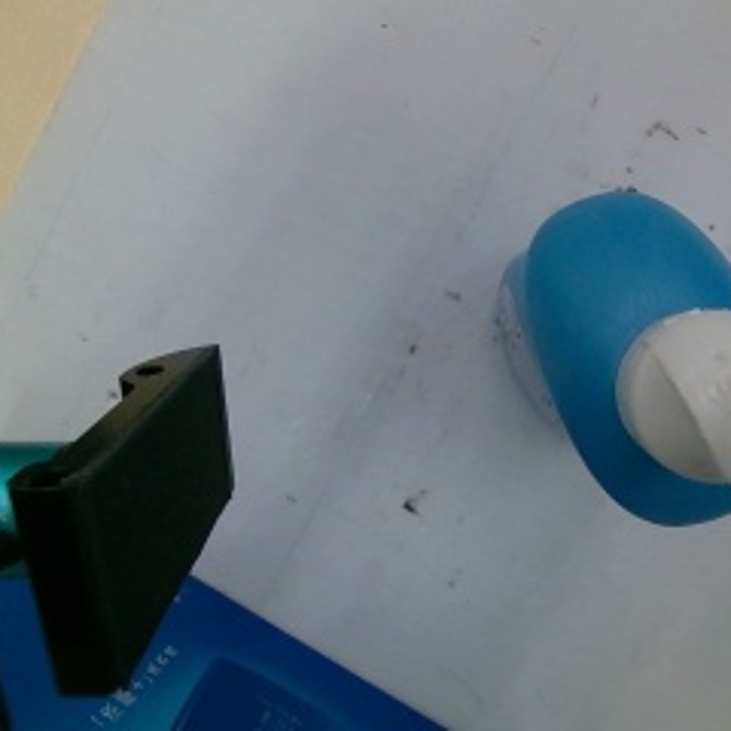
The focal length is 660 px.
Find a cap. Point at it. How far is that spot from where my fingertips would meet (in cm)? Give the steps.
Where the fingertips would meet: pixel (492, 409), depth: about 11.4 cm
Cap: pixel (692, 400), depth: about 11.8 cm
Ahead = object depth - fingertip depth = 11.8 - 11.4 = 0.4 cm
Right of the fingertips: about 3.6 cm
Down from the fingertips: about -0.1 cm
Total distance = sqrt(ahead^2 + right^2 + down^2) = sqrt(0.4^2 + 3.6^2 + (-0.1)^2) = 3.6 cm
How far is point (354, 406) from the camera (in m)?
0.318
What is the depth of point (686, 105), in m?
0.304
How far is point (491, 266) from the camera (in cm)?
31.1
